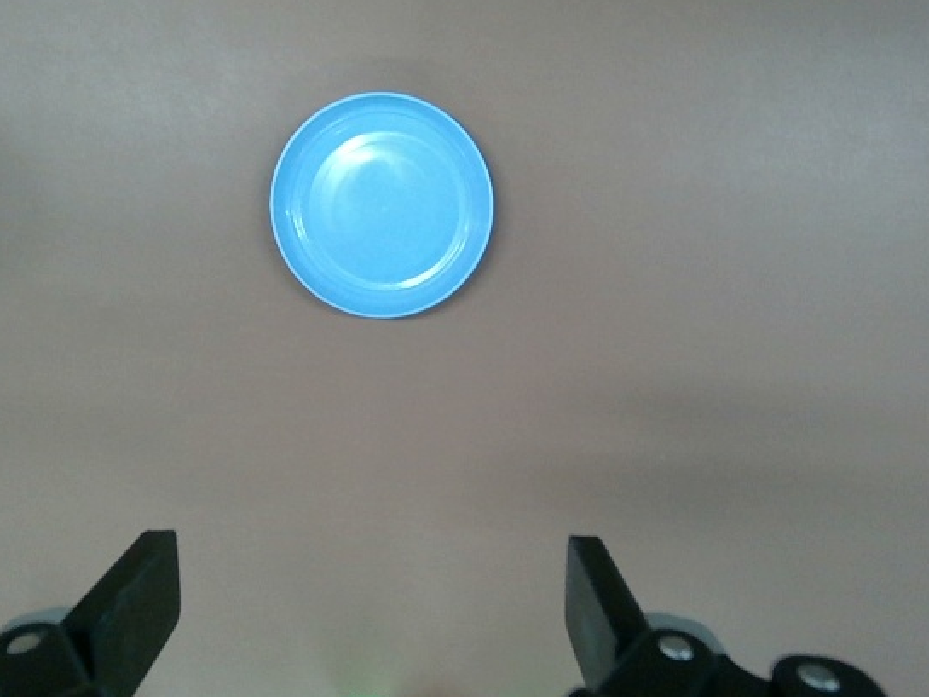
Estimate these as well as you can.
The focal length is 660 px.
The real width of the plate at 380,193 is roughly 197mm.
